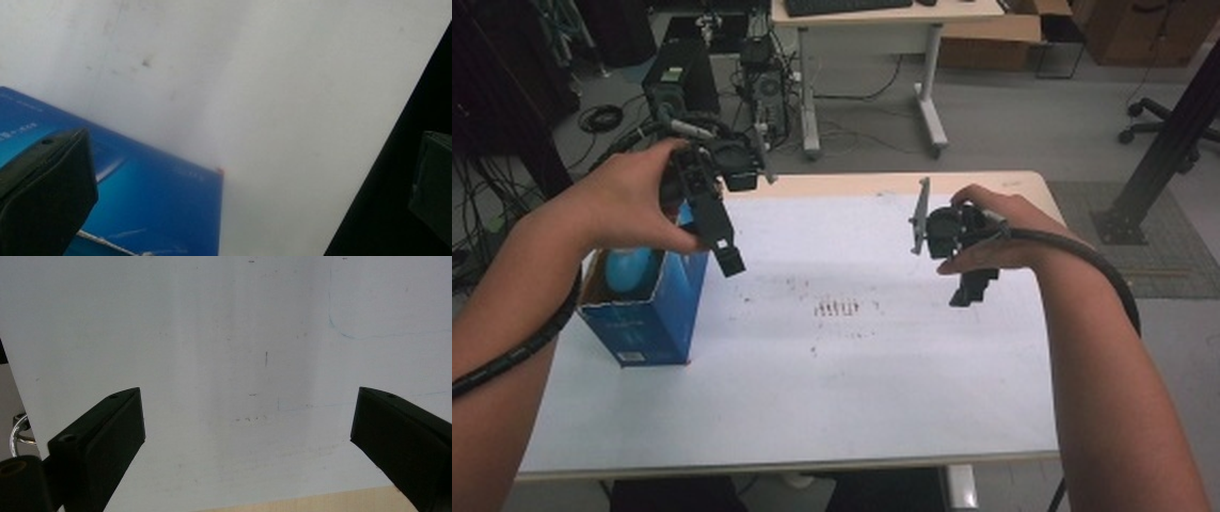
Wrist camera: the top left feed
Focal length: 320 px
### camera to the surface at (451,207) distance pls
79 millimetres

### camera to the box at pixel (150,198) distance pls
243 millimetres

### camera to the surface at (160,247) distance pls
197 millimetres

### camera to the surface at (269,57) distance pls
316 millimetres

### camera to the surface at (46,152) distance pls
75 millimetres

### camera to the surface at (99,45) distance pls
314 millimetres

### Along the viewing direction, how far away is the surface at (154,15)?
307 millimetres

